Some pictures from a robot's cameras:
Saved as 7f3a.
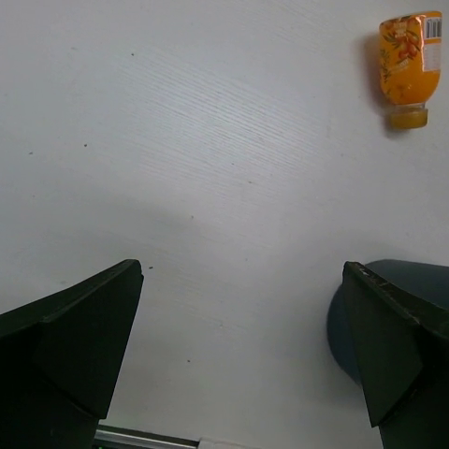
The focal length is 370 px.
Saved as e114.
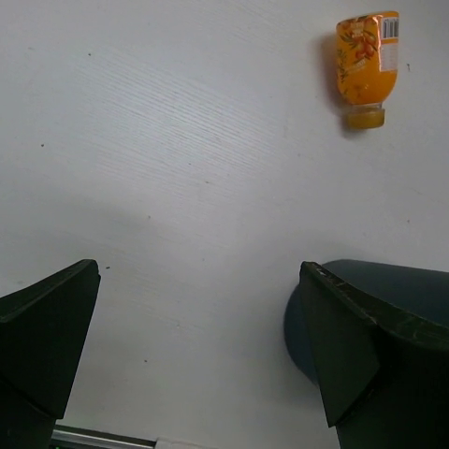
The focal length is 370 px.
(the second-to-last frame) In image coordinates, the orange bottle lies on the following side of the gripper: right.
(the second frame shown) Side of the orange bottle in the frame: right.
